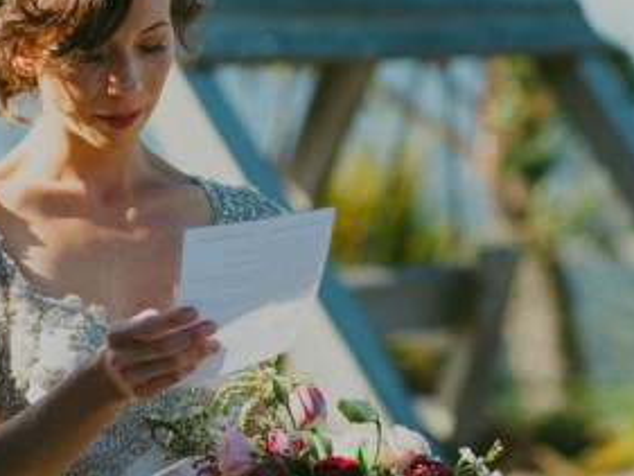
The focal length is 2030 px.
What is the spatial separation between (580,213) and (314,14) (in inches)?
222

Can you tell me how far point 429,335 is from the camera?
8.81m

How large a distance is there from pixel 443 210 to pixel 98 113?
29.0 feet

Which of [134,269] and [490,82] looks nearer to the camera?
[134,269]

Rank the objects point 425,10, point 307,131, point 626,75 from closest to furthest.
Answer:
point 425,10
point 307,131
point 626,75

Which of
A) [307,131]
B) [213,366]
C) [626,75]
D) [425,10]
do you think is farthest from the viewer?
[626,75]

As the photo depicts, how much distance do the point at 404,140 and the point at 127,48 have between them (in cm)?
844

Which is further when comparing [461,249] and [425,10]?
[461,249]

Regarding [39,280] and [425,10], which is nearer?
[39,280]

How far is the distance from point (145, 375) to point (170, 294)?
558mm

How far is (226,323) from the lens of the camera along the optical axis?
2.40 metres

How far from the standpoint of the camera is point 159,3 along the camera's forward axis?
275 centimetres

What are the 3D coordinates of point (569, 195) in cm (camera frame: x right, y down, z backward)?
(148, -25, -1193)

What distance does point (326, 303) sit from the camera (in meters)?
5.30

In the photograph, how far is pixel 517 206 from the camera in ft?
38.7

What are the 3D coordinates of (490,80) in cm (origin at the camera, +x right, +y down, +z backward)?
(101, -91, -1181)

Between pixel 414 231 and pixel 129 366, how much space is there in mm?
8439

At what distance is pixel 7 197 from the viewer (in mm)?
2824

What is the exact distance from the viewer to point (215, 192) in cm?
299

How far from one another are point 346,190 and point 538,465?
1750 mm

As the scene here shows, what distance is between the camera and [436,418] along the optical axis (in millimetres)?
8893

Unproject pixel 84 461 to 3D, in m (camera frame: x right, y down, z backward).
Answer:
(-0.32, 0.30, -2.76)

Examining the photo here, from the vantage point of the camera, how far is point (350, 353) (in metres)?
5.21
